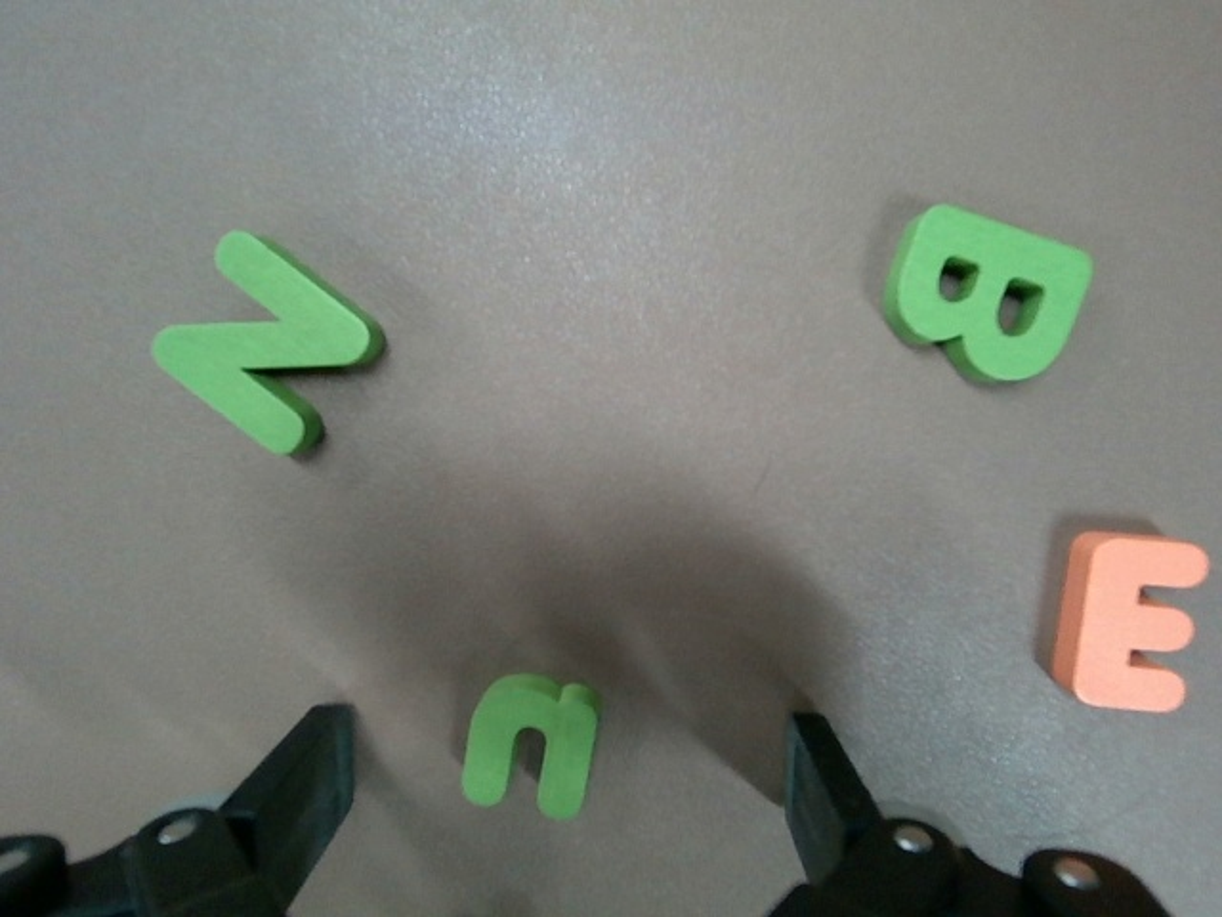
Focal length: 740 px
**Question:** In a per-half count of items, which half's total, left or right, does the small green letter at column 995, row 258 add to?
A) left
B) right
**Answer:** B)

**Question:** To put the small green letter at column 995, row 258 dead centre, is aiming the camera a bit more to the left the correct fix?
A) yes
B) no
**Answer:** B)

